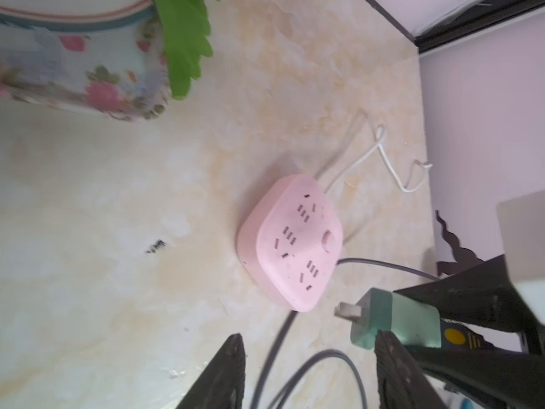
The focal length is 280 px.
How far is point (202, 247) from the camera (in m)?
0.206
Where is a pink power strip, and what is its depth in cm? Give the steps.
Pixel: (289, 241)
Edge pixels: (262, 289), (326, 195)
Span in pixels = sqrt((326 - 262)^2 + (289 - 195)^2) = 114 px
Actual span: about 10.2 cm
Distance = focal length * actual span / span in pixels = 280 * 10.2 / 114 = 25.1 cm
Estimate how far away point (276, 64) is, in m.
0.277
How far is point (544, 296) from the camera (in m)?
0.080
